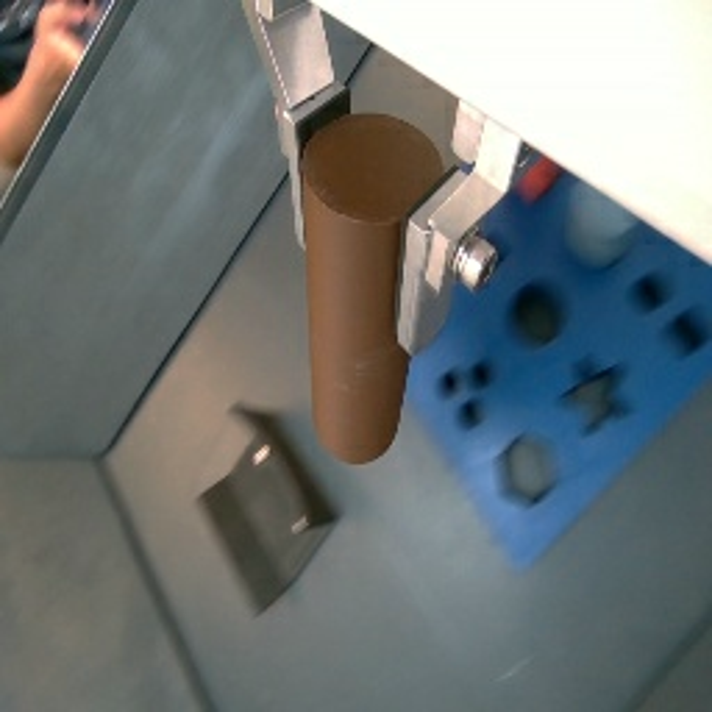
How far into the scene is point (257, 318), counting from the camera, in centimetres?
~52.4 cm
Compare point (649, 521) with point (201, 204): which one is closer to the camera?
point (649, 521)
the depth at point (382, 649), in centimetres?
~42.0 cm
